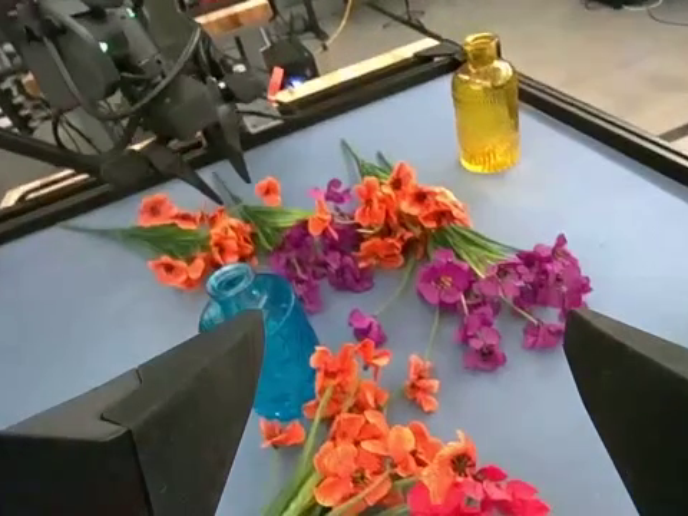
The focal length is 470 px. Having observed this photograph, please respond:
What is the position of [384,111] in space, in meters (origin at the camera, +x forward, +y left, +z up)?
(0.655, -0.059, 0.208)

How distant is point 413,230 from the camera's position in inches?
15.13

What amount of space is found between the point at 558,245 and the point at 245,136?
477 mm

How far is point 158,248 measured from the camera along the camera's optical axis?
52.4cm

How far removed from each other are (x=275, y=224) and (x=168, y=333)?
136 millimetres

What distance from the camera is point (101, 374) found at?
16.11 inches

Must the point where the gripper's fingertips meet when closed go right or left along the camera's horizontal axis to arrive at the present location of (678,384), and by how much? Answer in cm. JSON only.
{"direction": "right", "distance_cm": 3.2}

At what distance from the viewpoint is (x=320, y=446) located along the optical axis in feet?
0.90

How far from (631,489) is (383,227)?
31.6 cm

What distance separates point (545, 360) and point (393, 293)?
132 mm

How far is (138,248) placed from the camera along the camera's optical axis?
1.793 feet

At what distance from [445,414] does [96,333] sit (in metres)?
0.33

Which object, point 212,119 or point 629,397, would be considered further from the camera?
point 212,119

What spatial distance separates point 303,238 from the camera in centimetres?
42.7

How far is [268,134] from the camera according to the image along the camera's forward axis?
673mm

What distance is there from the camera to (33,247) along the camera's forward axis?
0.62 m

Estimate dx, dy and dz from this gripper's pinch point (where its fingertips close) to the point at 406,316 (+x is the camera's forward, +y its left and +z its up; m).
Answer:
(0.257, -0.030, -0.028)

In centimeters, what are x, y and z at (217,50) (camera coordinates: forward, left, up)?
(59.6, 15.8, 26.1)

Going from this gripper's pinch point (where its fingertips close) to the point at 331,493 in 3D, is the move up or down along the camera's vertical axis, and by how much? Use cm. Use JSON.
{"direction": "down", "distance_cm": 10.4}

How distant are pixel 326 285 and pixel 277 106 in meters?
0.39

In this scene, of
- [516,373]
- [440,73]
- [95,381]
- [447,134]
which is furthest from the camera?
[440,73]

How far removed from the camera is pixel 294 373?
0.30 m

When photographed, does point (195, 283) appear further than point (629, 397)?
Yes

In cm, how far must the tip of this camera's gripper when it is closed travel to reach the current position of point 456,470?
14.4

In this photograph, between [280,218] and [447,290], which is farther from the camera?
[280,218]

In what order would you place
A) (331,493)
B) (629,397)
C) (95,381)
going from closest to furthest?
(629,397)
(331,493)
(95,381)

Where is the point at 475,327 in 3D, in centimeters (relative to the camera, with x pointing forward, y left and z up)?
(31.3, -9.0, -4.8)
